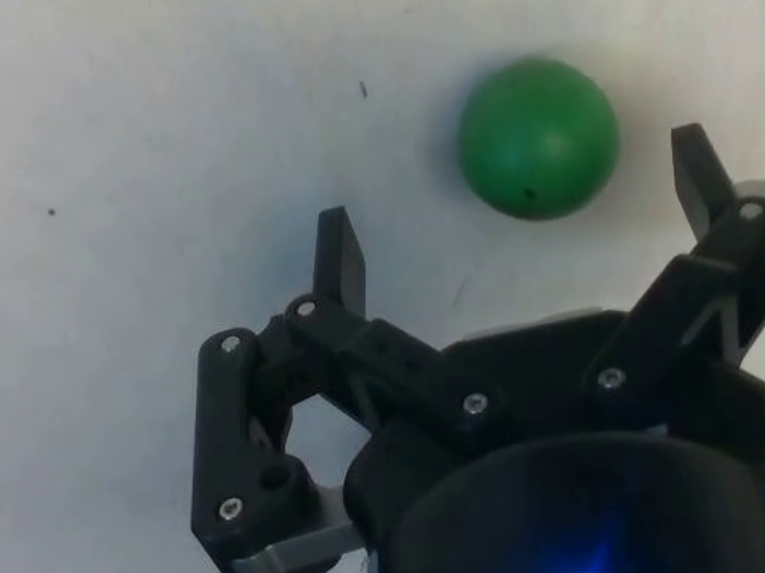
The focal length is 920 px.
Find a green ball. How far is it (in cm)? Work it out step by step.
Pixel: (539, 131)
Edge pixels: (481, 197), (594, 83)
Apparent size = √((594 - 481)² + (197 - 83)²) = 161 px
Physical size ≈ 4.2 cm
Distance from the camera = focal length · physical size / apparent size = 920 · 4.2 / 161 = 24.0 cm
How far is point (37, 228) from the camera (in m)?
0.308
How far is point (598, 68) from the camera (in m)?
0.263
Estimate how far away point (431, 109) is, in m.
0.273
